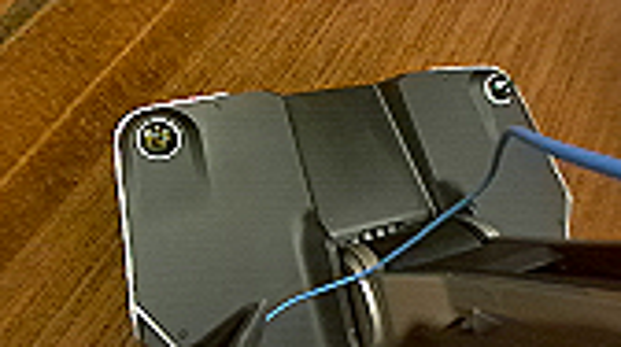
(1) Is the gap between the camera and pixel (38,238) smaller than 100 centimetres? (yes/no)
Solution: Yes
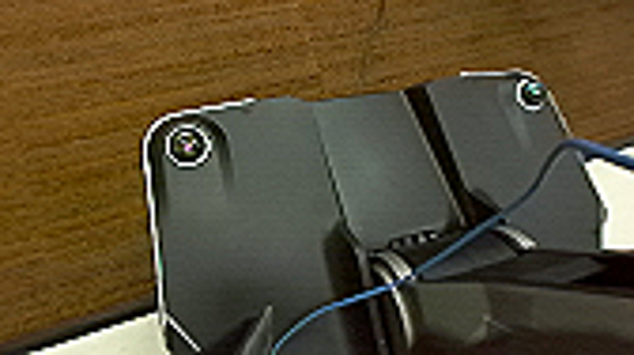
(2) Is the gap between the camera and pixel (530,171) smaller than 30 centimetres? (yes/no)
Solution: No
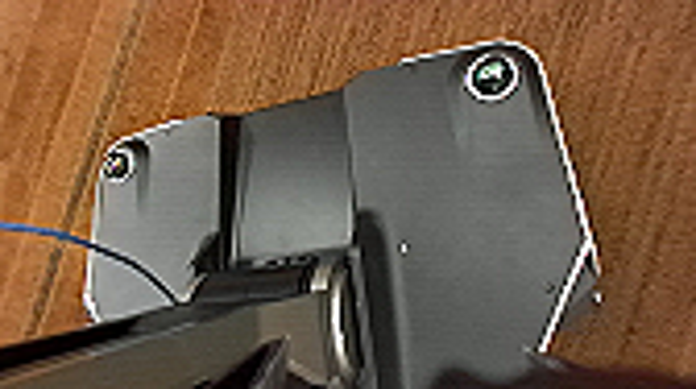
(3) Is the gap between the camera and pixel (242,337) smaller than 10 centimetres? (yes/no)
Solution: No
